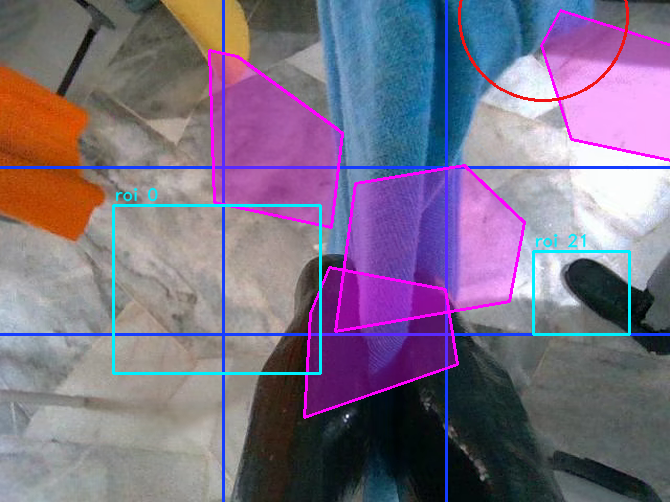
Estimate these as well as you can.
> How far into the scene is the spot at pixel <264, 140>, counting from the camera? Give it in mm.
869 mm
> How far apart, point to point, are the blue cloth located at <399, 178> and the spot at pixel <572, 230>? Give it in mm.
763 mm
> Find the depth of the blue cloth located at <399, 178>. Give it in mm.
60 mm
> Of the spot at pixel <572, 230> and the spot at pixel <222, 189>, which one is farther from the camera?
the spot at pixel <222, 189>
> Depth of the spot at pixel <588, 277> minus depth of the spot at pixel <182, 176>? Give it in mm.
-219 mm
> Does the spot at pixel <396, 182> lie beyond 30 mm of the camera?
yep
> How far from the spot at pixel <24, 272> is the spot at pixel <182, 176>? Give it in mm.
397 mm
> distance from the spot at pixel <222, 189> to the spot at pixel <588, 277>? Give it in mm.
680 mm
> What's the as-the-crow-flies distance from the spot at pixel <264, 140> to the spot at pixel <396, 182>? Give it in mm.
852 mm
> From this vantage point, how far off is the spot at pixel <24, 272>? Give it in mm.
896 mm
